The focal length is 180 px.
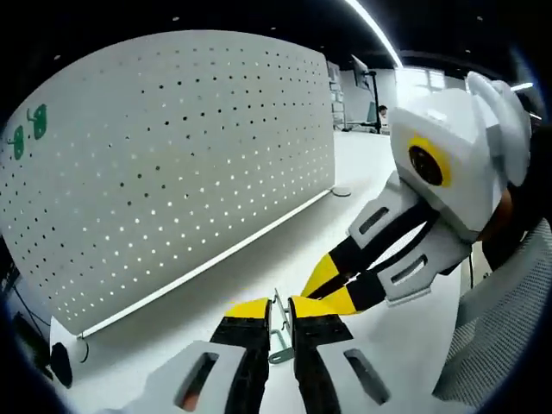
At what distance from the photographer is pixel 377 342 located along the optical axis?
14.0 centimetres

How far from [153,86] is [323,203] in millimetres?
405

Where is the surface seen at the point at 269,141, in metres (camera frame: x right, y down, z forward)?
(-0.013, -0.119, 0.295)

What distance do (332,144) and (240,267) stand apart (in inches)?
14.10

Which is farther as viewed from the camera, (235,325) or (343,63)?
(343,63)

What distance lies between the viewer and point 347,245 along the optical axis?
126 millimetres

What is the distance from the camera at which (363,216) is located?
12.6 centimetres

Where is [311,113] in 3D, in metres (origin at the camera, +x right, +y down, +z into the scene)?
(0.073, -0.209, 0.342)

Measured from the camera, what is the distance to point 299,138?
0.342 metres

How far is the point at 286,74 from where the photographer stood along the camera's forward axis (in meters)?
0.268

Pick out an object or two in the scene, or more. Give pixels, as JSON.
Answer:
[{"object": "smooth white bench", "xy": [379, 258]}]

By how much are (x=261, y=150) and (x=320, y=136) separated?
0.561 feet

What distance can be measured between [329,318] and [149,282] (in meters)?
0.265

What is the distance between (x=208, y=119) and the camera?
21.1cm

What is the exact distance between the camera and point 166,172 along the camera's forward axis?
19.7 cm

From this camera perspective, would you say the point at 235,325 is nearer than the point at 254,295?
Yes

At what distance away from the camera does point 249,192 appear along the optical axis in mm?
299

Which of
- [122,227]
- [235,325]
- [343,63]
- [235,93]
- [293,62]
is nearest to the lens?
[235,325]
